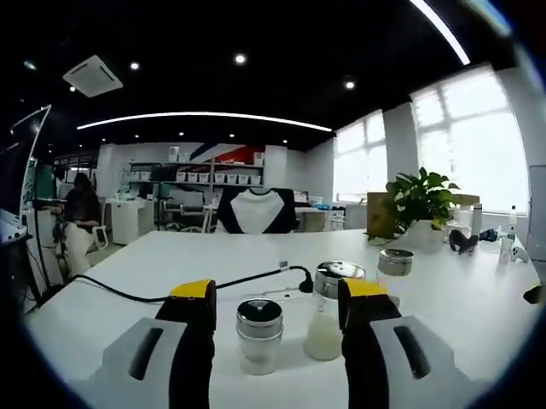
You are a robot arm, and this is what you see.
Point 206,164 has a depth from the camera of 458 centimetres.
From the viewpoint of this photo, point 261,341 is 13 centimetres away.
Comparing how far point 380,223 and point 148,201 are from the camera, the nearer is point 380,223.
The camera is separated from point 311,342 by 16 centimetres.
